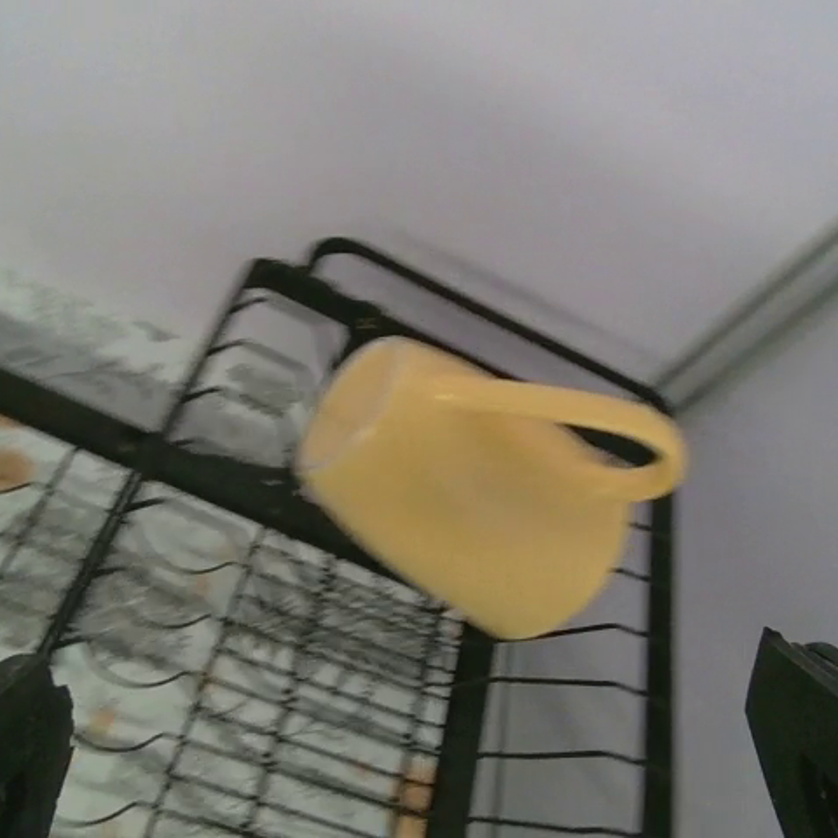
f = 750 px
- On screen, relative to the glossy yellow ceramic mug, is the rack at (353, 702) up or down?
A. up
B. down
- B
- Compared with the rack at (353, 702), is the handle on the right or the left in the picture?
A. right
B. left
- A
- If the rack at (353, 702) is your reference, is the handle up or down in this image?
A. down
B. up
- B
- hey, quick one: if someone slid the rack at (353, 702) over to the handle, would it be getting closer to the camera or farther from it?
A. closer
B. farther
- A
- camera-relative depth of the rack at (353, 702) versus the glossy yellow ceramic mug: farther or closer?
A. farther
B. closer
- A
